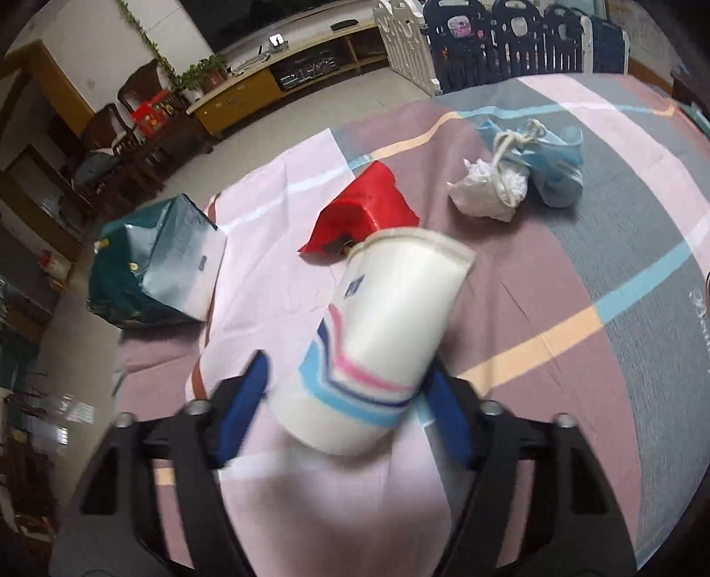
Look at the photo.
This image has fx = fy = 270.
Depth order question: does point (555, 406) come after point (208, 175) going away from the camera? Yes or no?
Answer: no
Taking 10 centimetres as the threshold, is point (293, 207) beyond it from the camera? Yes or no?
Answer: yes
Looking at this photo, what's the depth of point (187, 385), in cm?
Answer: 16.5 centimetres
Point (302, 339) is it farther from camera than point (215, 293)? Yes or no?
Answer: no
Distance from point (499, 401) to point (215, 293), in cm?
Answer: 20.6 centimetres
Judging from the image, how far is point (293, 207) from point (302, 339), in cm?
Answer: 11.4 centimetres
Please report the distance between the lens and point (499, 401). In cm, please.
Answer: 10.4 centimetres
